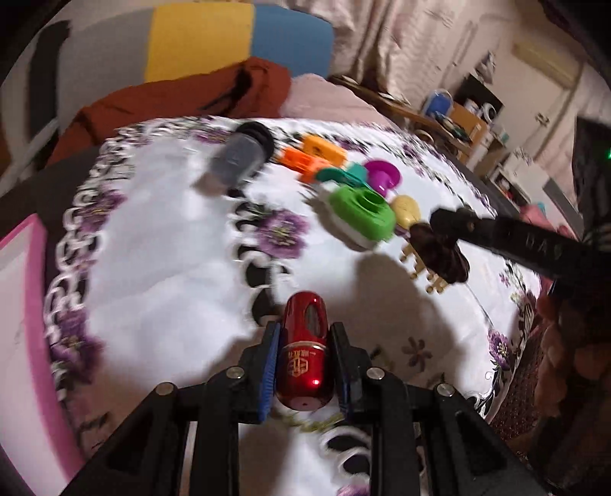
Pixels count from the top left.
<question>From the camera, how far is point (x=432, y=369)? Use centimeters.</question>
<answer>Approximately 15.2 cm.</answer>
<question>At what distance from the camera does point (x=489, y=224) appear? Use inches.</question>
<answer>It's roughly 3.8 in from the lens.</answer>
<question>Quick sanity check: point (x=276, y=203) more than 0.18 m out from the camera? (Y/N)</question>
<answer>Y</answer>
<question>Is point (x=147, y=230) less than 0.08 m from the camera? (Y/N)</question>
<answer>N</answer>
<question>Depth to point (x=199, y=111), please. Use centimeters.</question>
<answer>Around 44.8 cm.</answer>
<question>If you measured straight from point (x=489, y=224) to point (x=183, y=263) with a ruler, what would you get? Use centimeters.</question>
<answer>Looks like 20.4 cm.</answer>
